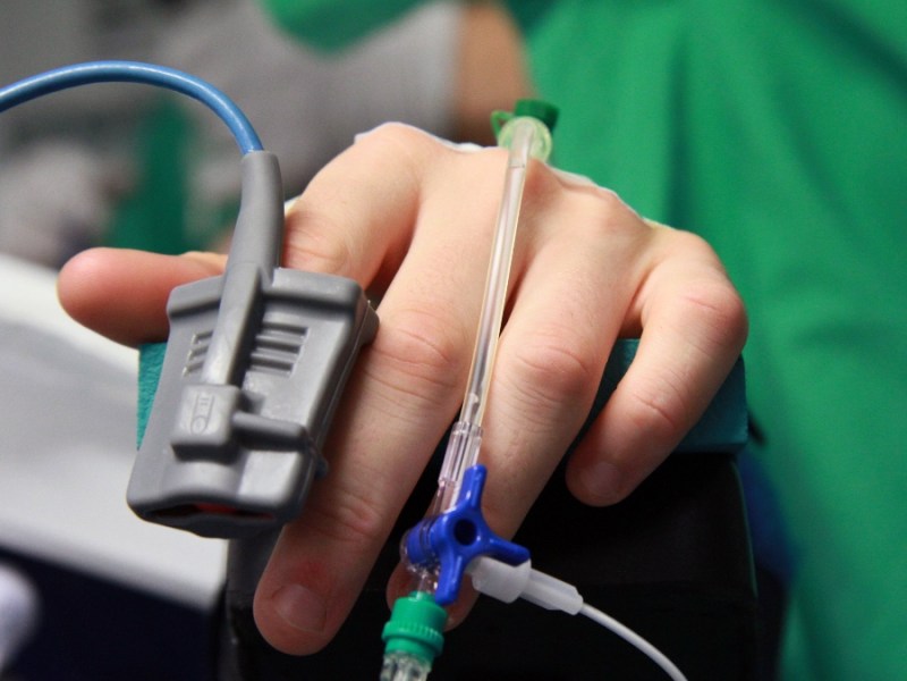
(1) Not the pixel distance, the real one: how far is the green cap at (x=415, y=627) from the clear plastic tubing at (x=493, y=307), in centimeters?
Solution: ~7.4 cm
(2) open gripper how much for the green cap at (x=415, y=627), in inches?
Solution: I'd estimate 0.4 in.
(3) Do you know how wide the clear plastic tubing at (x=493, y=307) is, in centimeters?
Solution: Something like 0.4 cm.
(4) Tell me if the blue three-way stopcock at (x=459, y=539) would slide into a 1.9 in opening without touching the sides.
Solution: yes
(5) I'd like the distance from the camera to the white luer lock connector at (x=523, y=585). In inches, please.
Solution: The depth is 8.9 in.
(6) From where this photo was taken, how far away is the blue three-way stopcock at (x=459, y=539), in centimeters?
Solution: Maybe 22.4 cm.
